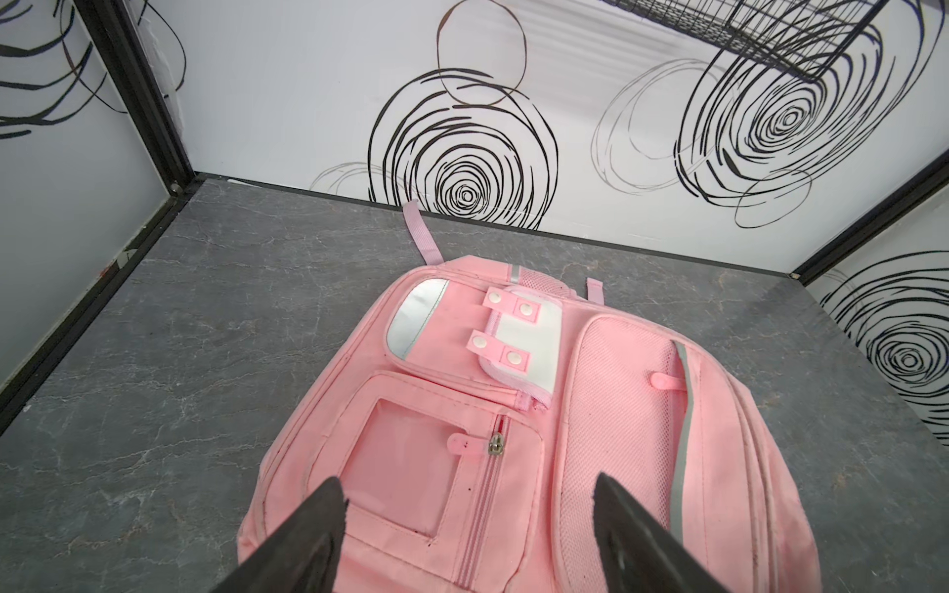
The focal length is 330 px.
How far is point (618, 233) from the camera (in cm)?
64.3
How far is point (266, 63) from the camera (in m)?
0.43
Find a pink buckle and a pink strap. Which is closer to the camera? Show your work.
Pink buckle: at (486, 344), depth ≈ 29.2 cm
Pink strap: at (420, 233), depth ≈ 50.9 cm
Compare the depths: 29.2 < 50.9
Answer: pink buckle
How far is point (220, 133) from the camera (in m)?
0.48
